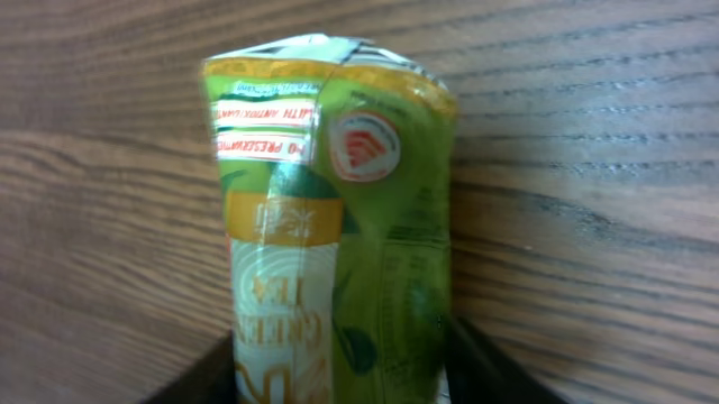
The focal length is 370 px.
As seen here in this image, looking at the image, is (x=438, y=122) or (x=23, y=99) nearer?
(x=438, y=122)

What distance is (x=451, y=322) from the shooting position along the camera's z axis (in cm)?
8.6

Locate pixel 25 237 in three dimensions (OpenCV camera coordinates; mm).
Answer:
(-160, 18, 174)

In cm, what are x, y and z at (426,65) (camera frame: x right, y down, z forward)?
(2.1, -4.0, 10.8)

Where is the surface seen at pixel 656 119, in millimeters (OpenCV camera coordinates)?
(75, -20, 90)

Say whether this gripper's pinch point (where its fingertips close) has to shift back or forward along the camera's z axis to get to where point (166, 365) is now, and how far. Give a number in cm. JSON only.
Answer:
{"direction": "forward", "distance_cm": 5.3}

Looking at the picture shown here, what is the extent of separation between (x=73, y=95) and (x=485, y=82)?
0.563 feet

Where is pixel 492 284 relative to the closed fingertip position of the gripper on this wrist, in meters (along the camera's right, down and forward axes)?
(0.039, -0.011, 0.010)

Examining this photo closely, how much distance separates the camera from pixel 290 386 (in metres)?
0.062

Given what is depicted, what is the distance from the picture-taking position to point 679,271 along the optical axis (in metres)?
0.090

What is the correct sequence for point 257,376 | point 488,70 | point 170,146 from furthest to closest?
point 170,146, point 488,70, point 257,376

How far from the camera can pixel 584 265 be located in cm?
9.6

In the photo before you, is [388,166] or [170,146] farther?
[170,146]

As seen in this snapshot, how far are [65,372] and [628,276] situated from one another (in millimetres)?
228

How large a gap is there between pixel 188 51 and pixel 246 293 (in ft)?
0.374

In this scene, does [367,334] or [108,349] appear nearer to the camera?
[367,334]

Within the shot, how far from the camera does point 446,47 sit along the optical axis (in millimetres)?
106

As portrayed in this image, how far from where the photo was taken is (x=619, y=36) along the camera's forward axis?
9.2 centimetres

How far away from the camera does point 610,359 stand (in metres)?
0.095

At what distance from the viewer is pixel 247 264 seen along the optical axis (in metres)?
0.061

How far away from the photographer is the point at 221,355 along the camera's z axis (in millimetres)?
69

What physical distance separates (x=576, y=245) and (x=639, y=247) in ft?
0.047

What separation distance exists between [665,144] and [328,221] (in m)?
0.087

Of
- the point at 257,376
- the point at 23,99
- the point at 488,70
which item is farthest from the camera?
the point at 23,99

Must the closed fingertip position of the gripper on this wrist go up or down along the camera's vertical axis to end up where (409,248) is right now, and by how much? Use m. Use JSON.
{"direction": "up", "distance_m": 0.025}

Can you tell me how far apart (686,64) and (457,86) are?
0.054 m

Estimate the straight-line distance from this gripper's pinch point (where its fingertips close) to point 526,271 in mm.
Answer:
50
